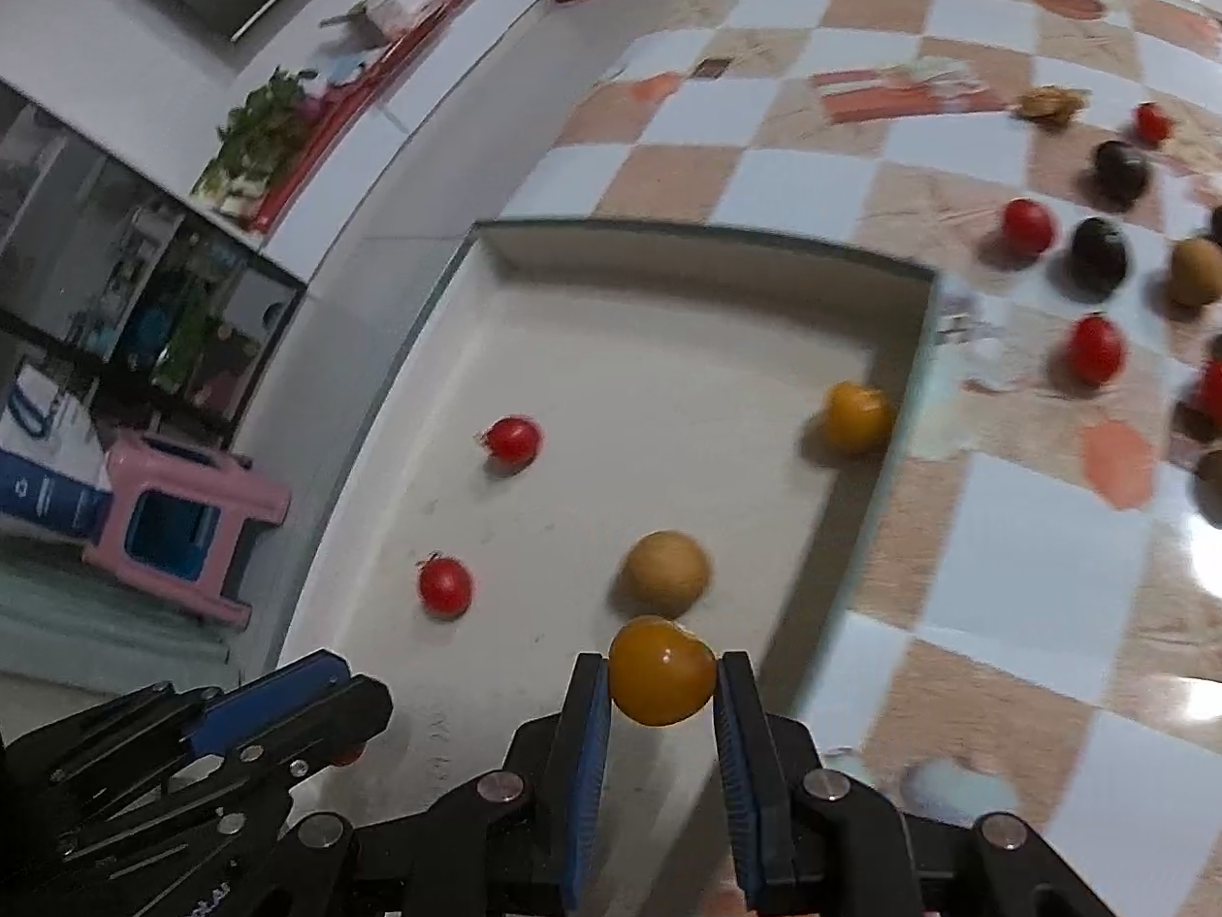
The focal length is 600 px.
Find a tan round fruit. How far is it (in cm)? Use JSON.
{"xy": [664, 567], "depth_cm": 17.1}
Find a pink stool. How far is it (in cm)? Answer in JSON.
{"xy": [179, 510], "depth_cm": 111.0}
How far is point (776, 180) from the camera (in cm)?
23.2
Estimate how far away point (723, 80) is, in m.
0.27
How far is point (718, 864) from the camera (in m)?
0.16
